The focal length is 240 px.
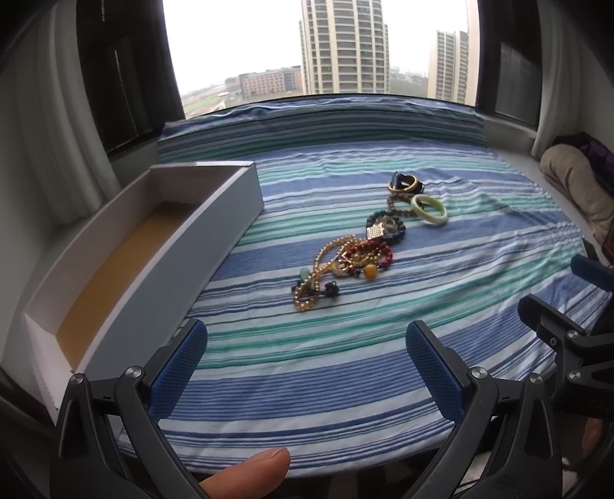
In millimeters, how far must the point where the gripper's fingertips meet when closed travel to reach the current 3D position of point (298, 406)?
146

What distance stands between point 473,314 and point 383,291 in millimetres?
136

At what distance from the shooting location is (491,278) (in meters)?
0.286

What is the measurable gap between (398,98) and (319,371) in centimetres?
85.5

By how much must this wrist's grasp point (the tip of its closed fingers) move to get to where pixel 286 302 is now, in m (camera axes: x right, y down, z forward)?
(-0.023, 0.027, 0.172)

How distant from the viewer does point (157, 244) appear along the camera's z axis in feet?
1.335

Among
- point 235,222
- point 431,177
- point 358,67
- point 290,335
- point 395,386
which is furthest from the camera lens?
point 358,67

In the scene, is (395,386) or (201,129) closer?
(395,386)

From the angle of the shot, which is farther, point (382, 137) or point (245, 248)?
point (382, 137)

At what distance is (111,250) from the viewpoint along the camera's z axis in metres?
0.400

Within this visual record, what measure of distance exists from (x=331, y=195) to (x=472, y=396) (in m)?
0.442

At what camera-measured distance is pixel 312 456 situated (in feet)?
0.553

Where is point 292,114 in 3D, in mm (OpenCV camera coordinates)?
(-36, -416, 615)

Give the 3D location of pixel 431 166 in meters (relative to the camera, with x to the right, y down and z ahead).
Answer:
(0.334, -0.233, 0.533)

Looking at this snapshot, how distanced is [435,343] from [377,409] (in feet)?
0.553

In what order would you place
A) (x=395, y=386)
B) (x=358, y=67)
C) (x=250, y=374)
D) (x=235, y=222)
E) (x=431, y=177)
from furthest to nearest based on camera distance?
(x=358, y=67)
(x=431, y=177)
(x=235, y=222)
(x=250, y=374)
(x=395, y=386)

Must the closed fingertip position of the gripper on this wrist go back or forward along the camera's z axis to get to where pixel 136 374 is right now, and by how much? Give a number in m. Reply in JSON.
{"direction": "back", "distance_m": 0.069}

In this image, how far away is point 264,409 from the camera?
20.8 centimetres

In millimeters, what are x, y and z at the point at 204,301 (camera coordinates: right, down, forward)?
(-142, 66, 311)

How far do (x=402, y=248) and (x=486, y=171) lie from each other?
499mm

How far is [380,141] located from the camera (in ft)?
2.180

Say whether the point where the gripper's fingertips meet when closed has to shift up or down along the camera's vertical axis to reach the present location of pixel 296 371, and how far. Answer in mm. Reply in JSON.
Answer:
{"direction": "down", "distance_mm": 94}

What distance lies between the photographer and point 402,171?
521mm

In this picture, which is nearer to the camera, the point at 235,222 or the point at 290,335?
the point at 290,335

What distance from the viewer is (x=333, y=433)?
0.185 m

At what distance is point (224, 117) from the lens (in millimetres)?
618

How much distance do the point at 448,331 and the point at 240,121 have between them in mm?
713
